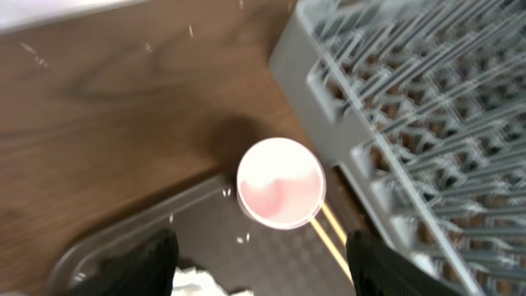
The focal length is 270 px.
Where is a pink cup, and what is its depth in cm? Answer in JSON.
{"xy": [282, 185], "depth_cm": 28.5}
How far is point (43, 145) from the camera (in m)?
0.274
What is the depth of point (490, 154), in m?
0.380
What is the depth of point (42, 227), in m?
0.251
